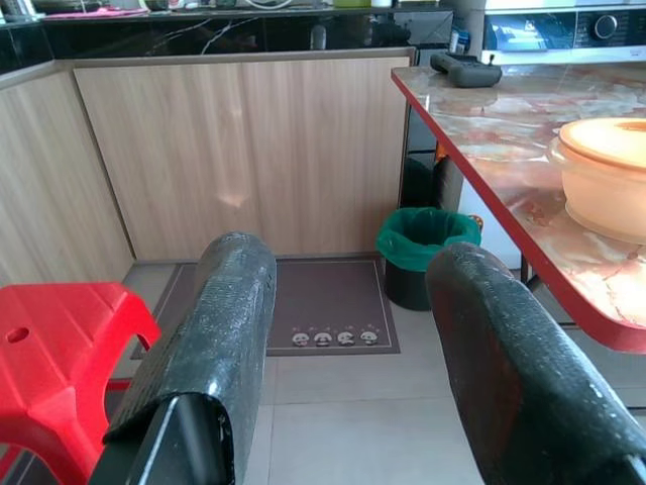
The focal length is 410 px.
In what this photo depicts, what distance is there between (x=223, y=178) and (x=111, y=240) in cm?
42.2

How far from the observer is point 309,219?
1399 millimetres

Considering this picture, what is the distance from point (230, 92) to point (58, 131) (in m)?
0.47

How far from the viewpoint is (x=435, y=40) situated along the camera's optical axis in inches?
44.03

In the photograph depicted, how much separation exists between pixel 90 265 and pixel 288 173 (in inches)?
25.79

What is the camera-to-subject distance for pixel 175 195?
4.409ft

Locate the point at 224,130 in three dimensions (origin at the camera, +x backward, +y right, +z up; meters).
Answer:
(-1.229, -0.316, 0.333)

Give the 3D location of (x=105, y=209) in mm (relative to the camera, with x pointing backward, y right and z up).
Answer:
(-1290, -712, 101)

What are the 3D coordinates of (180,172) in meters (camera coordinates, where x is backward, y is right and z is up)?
(-1.300, -0.476, 0.220)

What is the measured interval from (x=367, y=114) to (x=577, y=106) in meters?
0.67

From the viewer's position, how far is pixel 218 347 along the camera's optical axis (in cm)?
6.1

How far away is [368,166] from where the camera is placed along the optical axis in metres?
1.30

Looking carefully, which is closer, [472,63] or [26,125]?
[472,63]

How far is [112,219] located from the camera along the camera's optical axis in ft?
4.38

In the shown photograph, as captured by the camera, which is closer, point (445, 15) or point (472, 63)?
point (472, 63)

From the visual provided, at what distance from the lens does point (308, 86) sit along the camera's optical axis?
1.17 metres

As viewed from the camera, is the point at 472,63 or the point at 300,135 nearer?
the point at 472,63

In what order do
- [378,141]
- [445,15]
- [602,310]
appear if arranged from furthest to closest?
[378,141] → [445,15] → [602,310]

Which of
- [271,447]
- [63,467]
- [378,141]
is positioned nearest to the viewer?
[63,467]

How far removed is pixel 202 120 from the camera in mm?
1212

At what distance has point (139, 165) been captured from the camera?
1.28 m

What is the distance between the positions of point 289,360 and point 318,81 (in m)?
0.78

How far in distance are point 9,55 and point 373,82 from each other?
91.8cm
